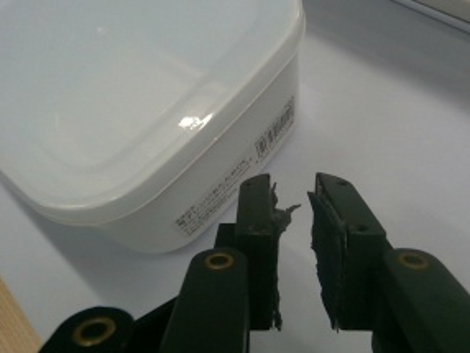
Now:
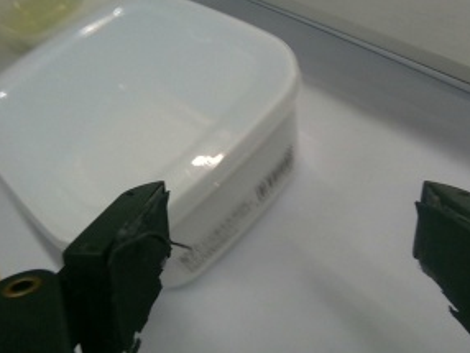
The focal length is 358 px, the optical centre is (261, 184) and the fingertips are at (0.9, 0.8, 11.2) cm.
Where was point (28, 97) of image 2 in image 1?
out of view
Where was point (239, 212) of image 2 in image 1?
[238, 170]
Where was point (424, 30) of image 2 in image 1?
out of view
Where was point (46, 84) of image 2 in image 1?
[12, 25]
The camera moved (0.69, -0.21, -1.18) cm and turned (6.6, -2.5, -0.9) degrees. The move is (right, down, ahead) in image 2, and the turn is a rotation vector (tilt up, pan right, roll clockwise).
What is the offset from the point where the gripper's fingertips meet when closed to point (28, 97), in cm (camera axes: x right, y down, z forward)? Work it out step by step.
Match in image 1: out of view, so can't triangulate
Depth by eye ≈ 16.1 cm
Right of the camera = (x − centre x) × depth / focal length = (28 − 261) × 16.1 / 358 = -10.5 cm
Down from the camera = (y − centre y) × depth / focal length = (97 − 184) × 16.1 / 358 = -3.9 cm
Offset = (right, down, depth) − fingertips = (-10.5, -3.9, 16.1) − (0.9, 0.8, 11.2) = (-11.4, -4.7, 4.9) cm
Between the fingers? no
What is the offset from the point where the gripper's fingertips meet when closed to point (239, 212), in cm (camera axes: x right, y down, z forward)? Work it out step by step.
Match in image 1: (238, 170)
Lens distortion: small
Corrected for the turn = (238, 170) rotated by (-6.6, 2.5, 0.9) degrees = (254, 211)
Shift in x = 254 − 239 = 15 px
Pixels from centre = 254 − 261 = -7 px
Depth = (focal length × move right − pixels from centre × move ahead) / shift = (358 × 0.69 − (-7) × (-1.18)) / 15 = (247.02 − 8.26) / 15 = 238.76 / 15 = 15.9 cm
Right of the camera = (x − centre x) × depth / focal length = (239 − 261) × 15.9 / 358 = -1.0 cm
Down from the camera = (y − centre y) × depth / focal length = (212 − 184) × 15.9 / 358 = 1.2 cm
Offset = (right, down, depth) − fingertips = (-1.0, 1.2, 15.9) − (0.9, 0.8, 11.2) = (-1.9, 0.4, 4.7) cm
Between the fingers? no
